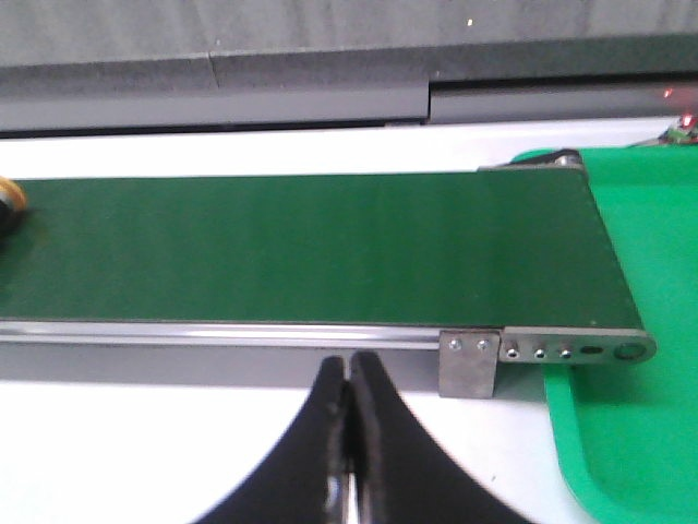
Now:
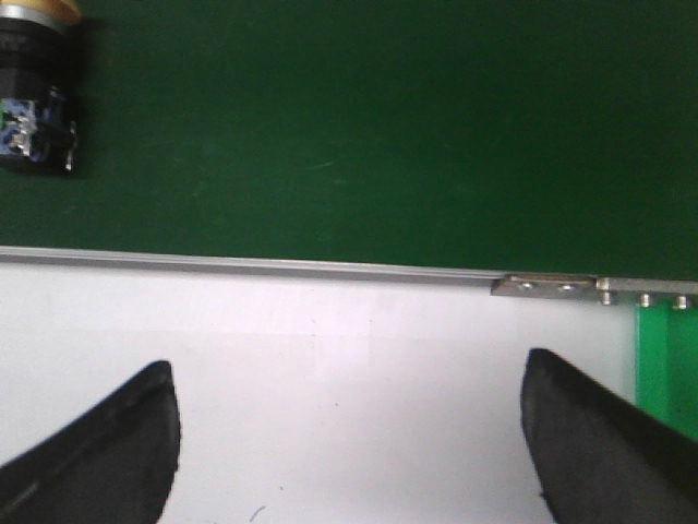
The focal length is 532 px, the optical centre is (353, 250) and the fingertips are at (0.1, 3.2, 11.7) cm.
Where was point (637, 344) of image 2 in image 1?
[551, 423]
